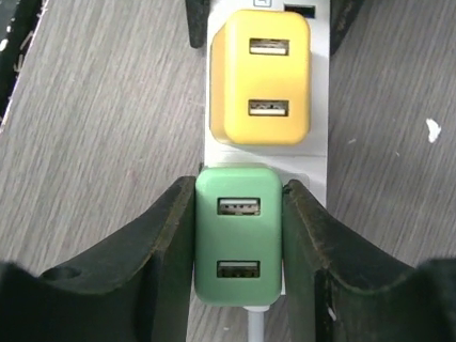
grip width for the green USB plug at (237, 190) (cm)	2.4
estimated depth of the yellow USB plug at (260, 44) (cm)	13.6
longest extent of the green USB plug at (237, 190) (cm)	3.9
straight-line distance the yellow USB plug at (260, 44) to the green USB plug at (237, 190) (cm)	4.3
